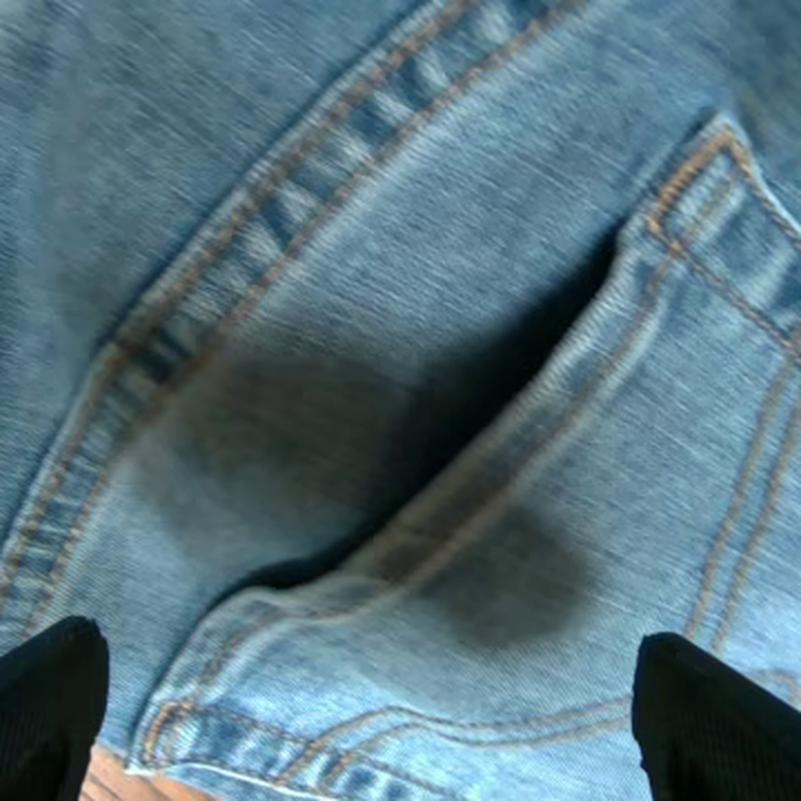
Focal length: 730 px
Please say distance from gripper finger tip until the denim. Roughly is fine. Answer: 4cm
